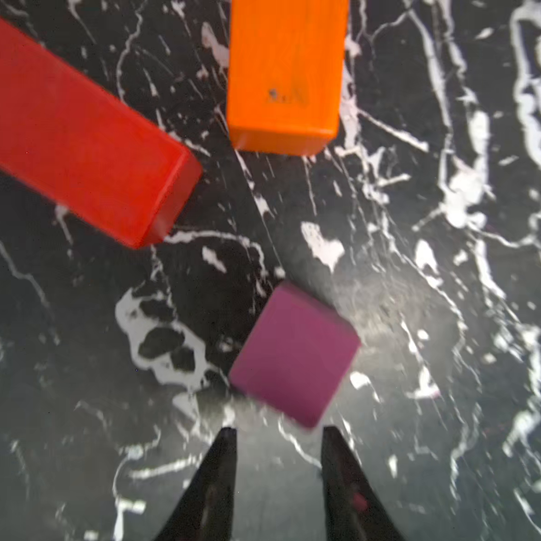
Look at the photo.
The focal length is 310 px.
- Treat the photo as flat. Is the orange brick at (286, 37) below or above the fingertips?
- In the photo, the orange brick at (286, 37) is above the fingertips.
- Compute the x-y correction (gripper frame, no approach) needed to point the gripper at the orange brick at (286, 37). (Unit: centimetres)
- Move 0.1 cm to the right and 10.1 cm up.
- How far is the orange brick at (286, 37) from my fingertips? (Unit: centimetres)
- The fingertips are 10.5 cm from the orange brick.
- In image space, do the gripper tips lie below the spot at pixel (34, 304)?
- Yes.
